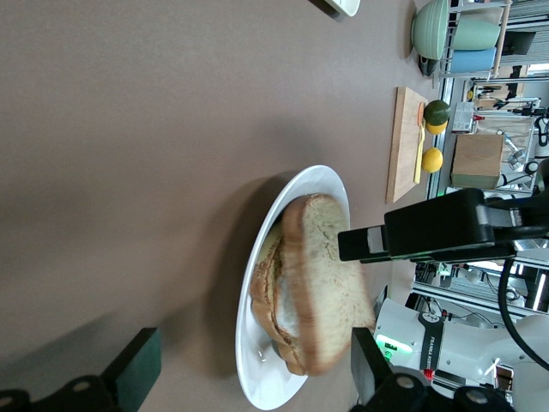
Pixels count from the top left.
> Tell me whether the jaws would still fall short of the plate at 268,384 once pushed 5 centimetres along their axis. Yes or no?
yes
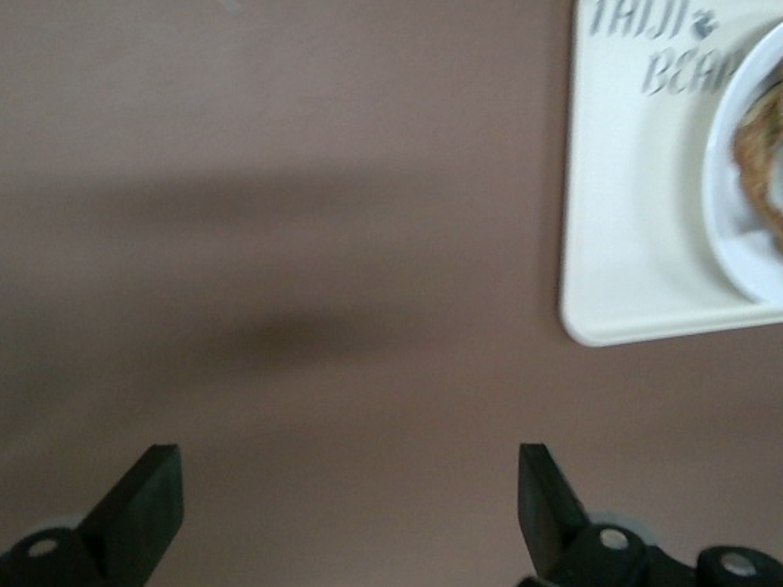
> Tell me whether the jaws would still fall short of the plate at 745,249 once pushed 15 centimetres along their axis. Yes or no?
yes
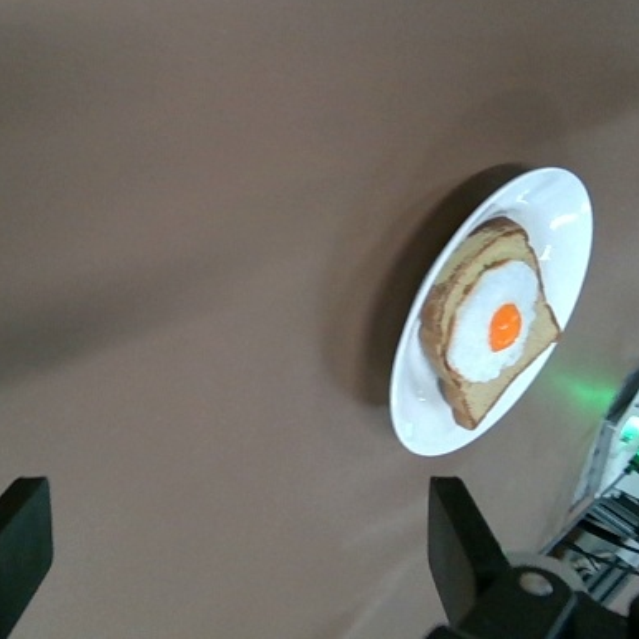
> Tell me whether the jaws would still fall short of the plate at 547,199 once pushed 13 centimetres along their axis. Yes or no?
yes
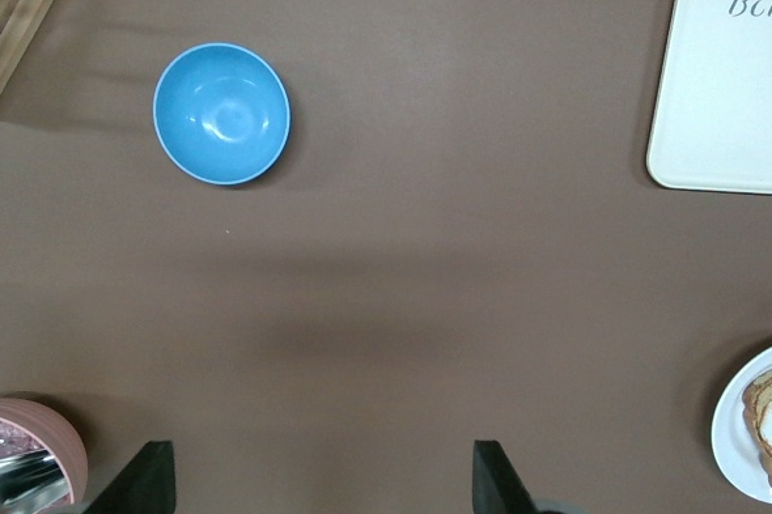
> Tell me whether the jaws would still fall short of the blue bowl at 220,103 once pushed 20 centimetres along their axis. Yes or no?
yes
